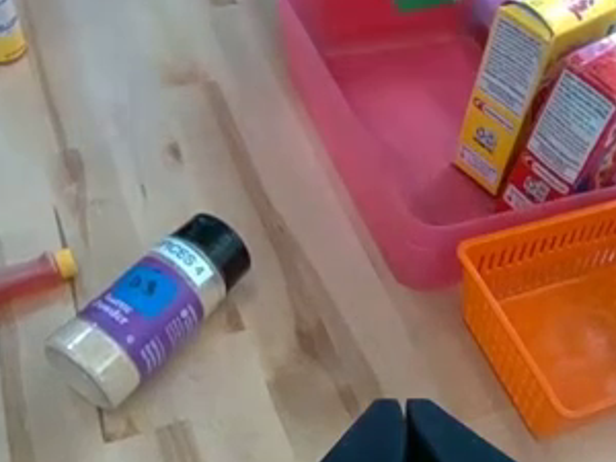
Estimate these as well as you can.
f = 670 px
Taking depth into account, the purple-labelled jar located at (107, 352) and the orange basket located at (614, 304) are 11.9 inches apart.
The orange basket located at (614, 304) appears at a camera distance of 16.6 inches.
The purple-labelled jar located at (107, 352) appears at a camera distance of 12.5 inches.
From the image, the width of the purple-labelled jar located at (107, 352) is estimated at 1.8 inches.
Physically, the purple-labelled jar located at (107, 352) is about 4.6 inches in length.
